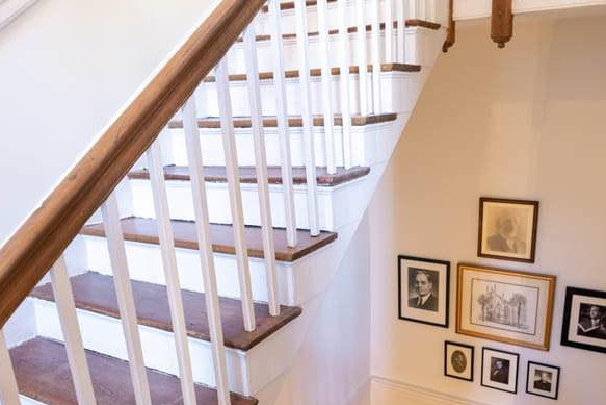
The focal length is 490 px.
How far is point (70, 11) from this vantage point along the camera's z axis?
6.06 ft

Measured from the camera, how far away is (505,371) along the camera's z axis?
2961 mm

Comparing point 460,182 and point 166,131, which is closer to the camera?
point 166,131

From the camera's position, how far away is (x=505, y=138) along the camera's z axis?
280cm

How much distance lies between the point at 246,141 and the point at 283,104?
472mm

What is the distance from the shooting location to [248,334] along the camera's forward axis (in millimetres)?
1252

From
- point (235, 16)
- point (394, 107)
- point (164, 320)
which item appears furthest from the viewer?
point (394, 107)

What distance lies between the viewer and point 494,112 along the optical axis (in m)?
2.83

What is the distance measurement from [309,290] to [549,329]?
203 cm

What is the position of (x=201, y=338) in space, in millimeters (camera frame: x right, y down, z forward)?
(-251, 352, 1237)

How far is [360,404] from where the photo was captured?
341 cm

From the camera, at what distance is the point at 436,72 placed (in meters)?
2.99

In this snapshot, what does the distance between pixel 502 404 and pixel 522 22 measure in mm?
2321

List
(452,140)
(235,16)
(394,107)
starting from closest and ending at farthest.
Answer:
1. (235,16)
2. (394,107)
3. (452,140)

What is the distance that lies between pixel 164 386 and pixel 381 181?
2318mm

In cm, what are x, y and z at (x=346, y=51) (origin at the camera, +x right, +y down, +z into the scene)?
(14, -44, 153)

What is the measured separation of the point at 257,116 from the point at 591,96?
2081 mm

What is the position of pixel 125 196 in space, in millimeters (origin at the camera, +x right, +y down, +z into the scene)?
(-687, -8, 2030)

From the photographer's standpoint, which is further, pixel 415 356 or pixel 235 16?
pixel 415 356

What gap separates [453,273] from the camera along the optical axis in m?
3.08

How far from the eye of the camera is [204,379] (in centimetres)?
129

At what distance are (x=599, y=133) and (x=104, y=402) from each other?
2.58 meters

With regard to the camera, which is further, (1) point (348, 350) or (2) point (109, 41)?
(1) point (348, 350)
